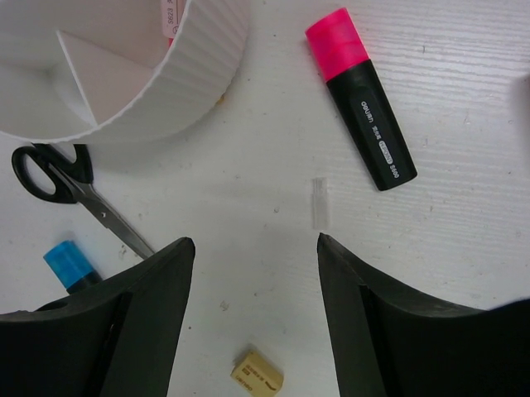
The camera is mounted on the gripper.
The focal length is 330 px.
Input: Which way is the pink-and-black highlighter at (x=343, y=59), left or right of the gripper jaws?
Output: right
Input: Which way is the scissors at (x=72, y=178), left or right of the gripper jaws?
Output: left
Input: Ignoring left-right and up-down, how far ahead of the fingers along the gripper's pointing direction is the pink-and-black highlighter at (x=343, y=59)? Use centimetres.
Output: 9.6
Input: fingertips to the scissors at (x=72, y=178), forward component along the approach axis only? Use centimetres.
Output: 9.0
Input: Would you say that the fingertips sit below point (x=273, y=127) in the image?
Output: yes
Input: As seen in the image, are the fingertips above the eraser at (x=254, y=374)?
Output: yes
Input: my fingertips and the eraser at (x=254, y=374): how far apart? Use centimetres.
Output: 13.4
